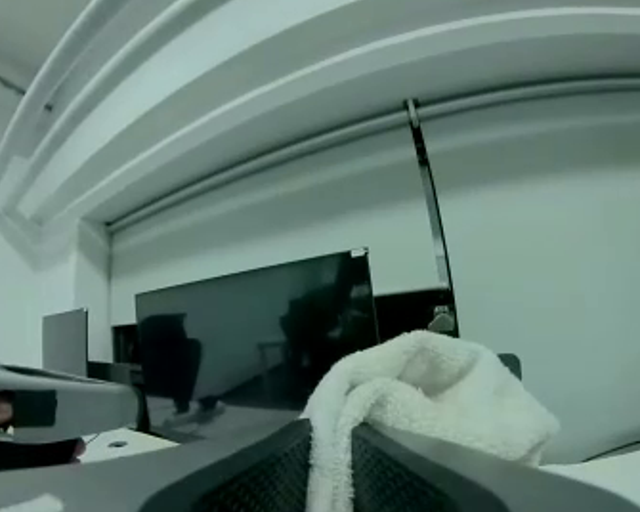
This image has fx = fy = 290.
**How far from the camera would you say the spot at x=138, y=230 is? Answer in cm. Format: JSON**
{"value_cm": 125.7}

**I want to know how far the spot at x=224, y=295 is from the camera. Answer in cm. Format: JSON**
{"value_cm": 48.4}

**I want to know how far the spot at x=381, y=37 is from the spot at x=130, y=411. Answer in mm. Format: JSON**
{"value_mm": 952}

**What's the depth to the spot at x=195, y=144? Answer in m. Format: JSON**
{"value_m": 0.889}

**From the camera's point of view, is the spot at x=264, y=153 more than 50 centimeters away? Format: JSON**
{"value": true}

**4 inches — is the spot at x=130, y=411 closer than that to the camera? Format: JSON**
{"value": false}

